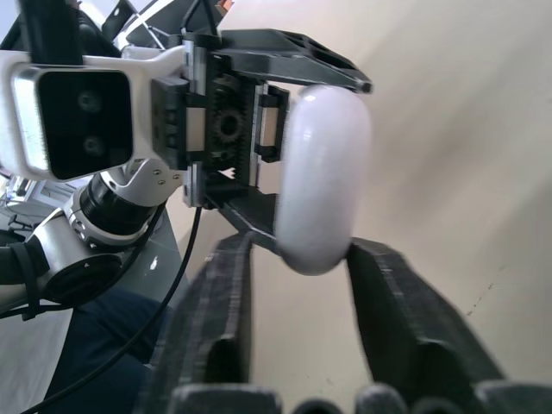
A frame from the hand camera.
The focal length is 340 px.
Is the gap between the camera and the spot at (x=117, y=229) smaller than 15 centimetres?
no
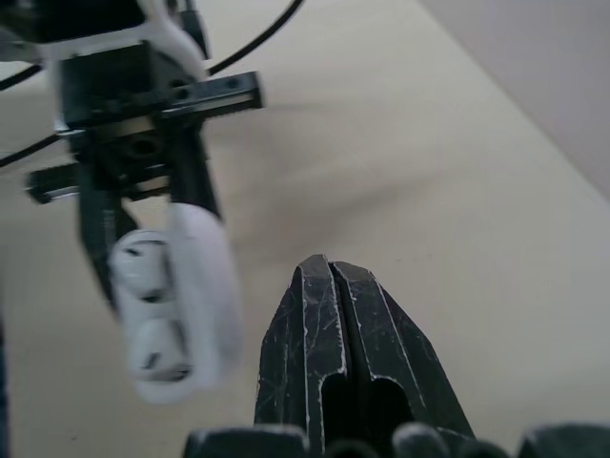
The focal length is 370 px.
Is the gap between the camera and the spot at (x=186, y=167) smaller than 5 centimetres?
no
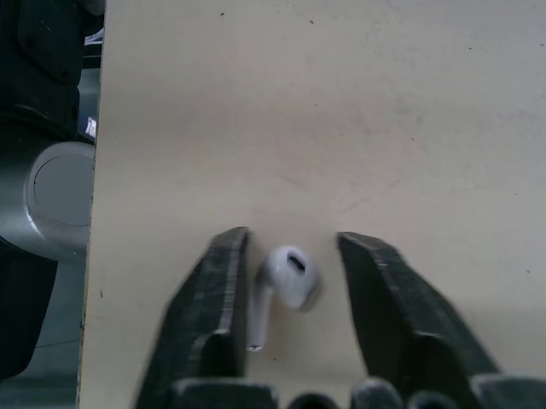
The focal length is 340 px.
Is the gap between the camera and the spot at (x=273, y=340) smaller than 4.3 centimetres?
no
